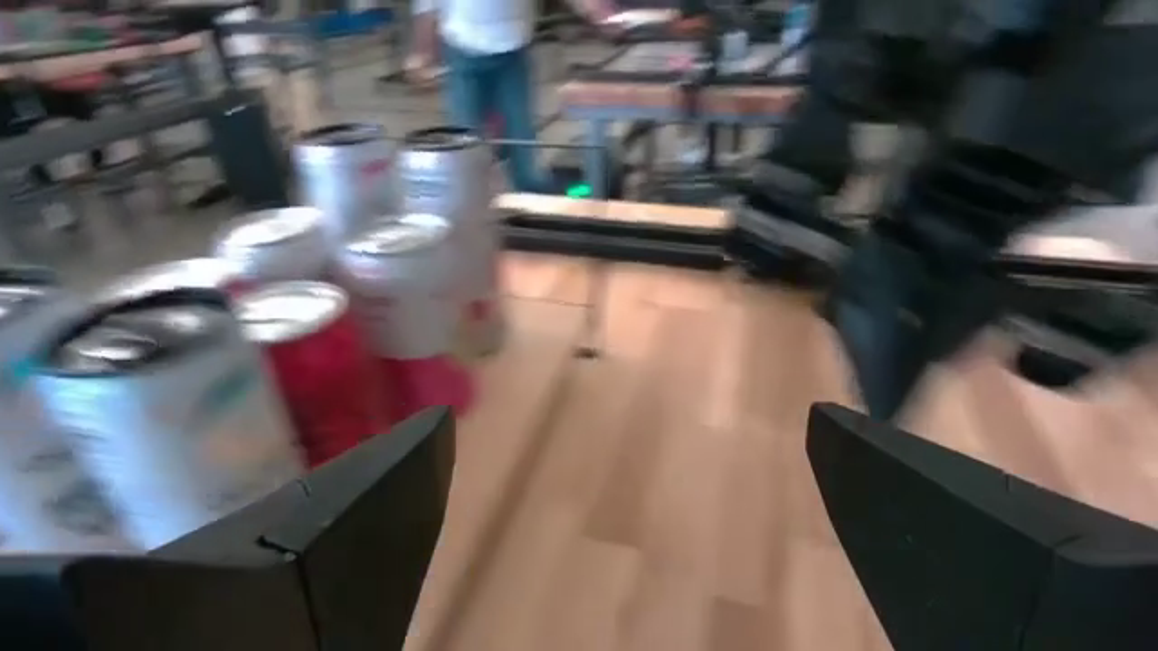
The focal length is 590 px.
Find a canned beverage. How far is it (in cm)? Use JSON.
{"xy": [275, 243], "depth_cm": 32.8}
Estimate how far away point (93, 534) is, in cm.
23.2
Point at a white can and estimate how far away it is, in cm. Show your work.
Position in the image: (400, 255)
Opposite edges: (392, 220), (407, 358)
Span in the image = √((407 − 392)² + (358 − 220)²) = 139 px
True span ≈ 8.1 cm
Distance from the camera = focal length × true span ÷ span in the image = 590 × 8.1 ÷ 139 = 34.4 cm
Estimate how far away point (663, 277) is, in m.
0.645
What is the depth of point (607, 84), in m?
1.657
